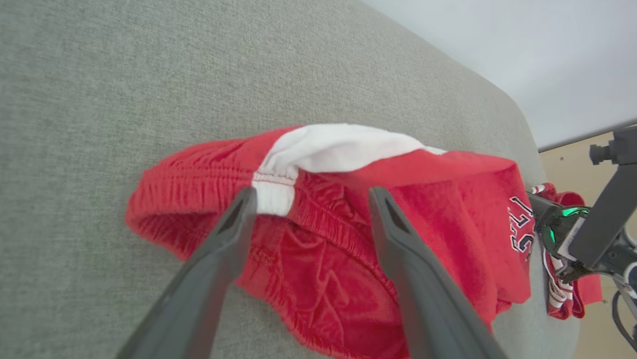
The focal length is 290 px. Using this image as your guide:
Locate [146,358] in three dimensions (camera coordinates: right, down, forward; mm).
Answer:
(-32, 34, 52)

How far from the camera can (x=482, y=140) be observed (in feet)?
1.095

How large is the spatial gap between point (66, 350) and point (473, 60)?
73.1 cm

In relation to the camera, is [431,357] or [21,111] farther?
[21,111]

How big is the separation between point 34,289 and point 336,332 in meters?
0.118

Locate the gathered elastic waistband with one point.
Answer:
(182,197)

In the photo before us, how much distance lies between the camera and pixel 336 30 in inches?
8.78

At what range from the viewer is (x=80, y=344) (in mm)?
92

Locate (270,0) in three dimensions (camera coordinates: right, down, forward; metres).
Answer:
(-0.033, -0.124, 0.188)

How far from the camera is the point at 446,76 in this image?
33.5 cm

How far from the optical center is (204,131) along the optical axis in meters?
0.133

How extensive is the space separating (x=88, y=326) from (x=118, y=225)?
0.116ft

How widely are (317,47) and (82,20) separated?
0.450 ft

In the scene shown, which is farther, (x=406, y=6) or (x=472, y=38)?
(x=472, y=38)

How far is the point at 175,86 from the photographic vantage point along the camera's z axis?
13.0 centimetres

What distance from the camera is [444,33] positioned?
1.694 ft

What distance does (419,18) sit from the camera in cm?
47.9

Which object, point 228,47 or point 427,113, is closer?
point 228,47
